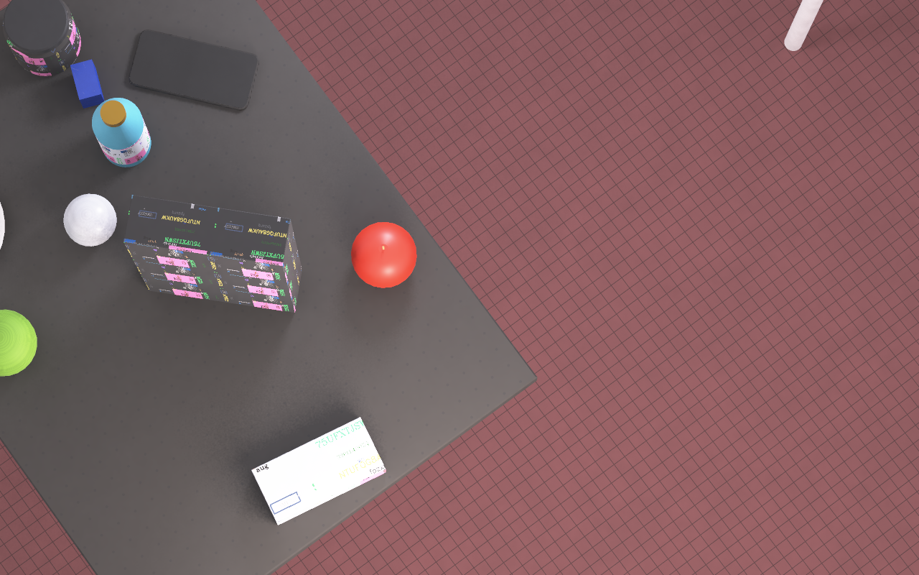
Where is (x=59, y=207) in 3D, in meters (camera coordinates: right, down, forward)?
(-0.496, -0.099, 3.411)

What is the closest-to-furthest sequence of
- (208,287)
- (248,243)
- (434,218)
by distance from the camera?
1. (248,243)
2. (208,287)
3. (434,218)

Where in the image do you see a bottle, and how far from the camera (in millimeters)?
[121, 132], 3301 millimeters

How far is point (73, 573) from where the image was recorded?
4094mm

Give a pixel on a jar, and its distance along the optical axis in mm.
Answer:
(42, 35), 3343 mm

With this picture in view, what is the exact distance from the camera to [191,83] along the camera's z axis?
343.4 cm

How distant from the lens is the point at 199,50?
344.2 centimetres

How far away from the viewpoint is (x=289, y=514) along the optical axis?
10.838ft

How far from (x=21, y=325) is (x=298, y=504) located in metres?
0.397

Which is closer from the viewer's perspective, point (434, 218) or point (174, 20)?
point (174, 20)

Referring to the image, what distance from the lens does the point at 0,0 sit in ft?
13.981

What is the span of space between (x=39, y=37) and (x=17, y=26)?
0.031 m

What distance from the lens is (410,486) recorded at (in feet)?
13.530

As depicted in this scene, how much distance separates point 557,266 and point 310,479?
3.198ft

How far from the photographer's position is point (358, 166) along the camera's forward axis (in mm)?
3425

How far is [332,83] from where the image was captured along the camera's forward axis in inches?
167.01

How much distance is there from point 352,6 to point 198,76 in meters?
0.862

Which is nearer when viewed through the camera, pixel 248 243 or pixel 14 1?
pixel 248 243

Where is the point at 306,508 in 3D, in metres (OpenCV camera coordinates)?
(-0.185, 0.266, 3.315)
